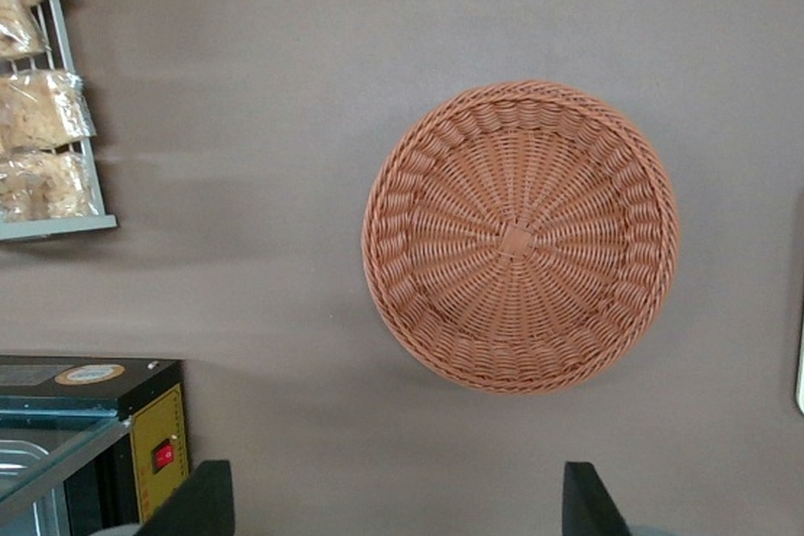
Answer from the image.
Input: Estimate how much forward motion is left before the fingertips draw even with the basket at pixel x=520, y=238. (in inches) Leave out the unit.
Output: 16.1
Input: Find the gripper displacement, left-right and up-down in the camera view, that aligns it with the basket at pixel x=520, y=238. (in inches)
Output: right: 3.6 and up: 1.5
